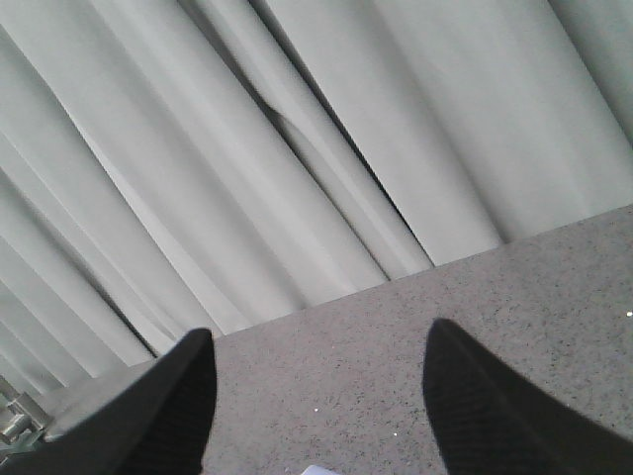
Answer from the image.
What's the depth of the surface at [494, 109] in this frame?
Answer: Somewhere near 21.6 inches.
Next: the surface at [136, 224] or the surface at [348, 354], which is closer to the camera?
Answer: The surface at [348, 354] sits closer.
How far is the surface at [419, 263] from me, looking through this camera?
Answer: Somewhere near 26.2 inches.
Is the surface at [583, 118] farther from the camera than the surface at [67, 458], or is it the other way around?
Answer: The surface at [583, 118] is deeper.
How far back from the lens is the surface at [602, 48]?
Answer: Estimated at 18.8 inches.
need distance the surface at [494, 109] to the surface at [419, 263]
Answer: Straight line: 8.8 inches.
